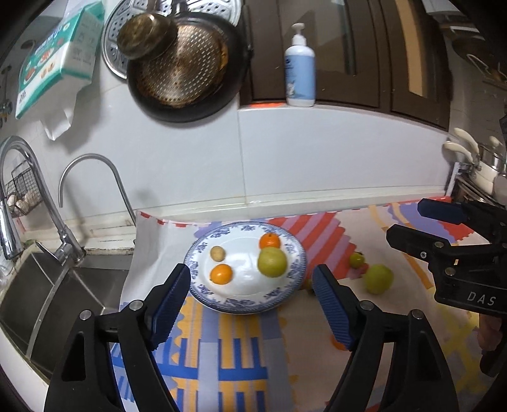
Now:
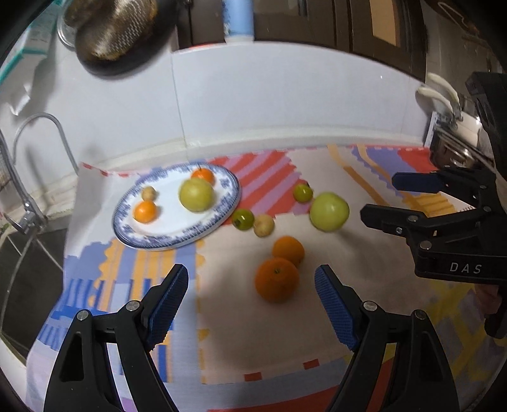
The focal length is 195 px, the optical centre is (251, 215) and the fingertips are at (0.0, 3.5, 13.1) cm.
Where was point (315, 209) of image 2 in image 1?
[370, 276]
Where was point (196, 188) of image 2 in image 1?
[273, 257]
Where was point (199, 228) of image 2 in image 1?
[281, 295]
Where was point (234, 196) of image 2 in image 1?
[303, 262]
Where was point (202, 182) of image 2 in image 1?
[280, 253]
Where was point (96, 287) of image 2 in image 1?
[177, 344]
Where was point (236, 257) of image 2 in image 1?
[314, 321]
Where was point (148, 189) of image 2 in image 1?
[218, 250]
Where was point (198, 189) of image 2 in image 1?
[275, 258]
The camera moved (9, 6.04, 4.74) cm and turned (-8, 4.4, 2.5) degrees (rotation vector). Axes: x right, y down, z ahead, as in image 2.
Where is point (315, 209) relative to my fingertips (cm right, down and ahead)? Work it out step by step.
In image 1: (370, 276)
Lens distortion: too large to triangulate
Estimated depth ≈ 22.5 cm
Right of the camera ≈ 7.7 cm
Down from the camera ≈ -0.7 cm
From the fingertips = (right, down, depth) − fingertips = (7.7, -0.7, 22.5) − (0.0, 3.5, 13.1) = (7.7, -4.2, 9.4) cm
Between the fingers? no
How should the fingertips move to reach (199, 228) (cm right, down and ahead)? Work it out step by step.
In image 1: (281, 295)
Lens distortion: small
Corrected for the turn = (281, 295) rotated by (8, -4.4, -2.5) degrees = (268, 263)
Parallax in x = 268 − 199 = 69 px
Pixels from centre = 268 − 251 = 17 px
Depth = (focal length × move right − pixels from centre × move ahead) / parallax = (195 × 9 − 17 × 4.74) / 69 = (1755 − 80.58) / 69 = 1674.42 / 69 = 24.3 cm
Right of the camera = (x − centre x) × depth / focal length = (199 − 251) × 24.3 / 195 = -6.5 cm
Down from the camera = (y − centre y) × depth / focal length = (228 − 215) × 24.3 / 195 = 1.6 cm
From the fingertips = (right, down, depth) − fingertips = (-6.5, 1.6, 24.3) − (0.0, 3.5, 13.1) = (-6.5, -1.9, 11.2) cm
Between the fingers? no
